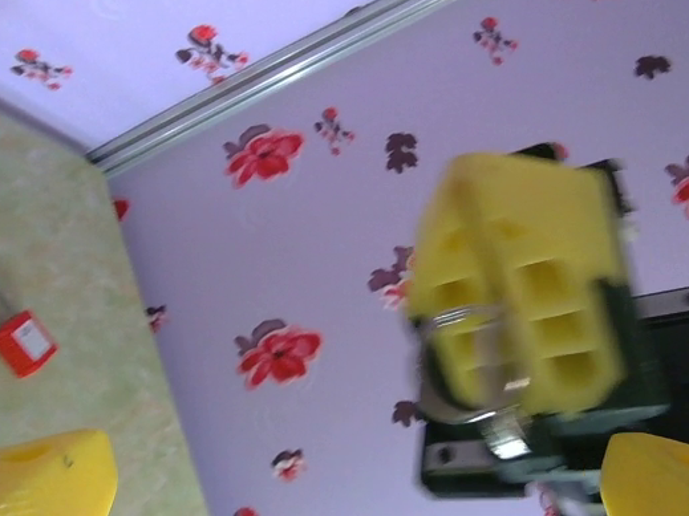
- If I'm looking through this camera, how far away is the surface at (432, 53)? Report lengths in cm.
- The depth is 71.1 centimeters.
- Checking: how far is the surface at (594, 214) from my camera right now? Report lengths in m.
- Depth: 0.114 meters.
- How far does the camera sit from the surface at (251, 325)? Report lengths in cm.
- 69.6 centimeters or so.
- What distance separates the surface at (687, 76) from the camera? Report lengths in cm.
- 63.8 centimeters from the camera.
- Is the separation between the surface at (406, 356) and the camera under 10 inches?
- No
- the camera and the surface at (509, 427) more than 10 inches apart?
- No
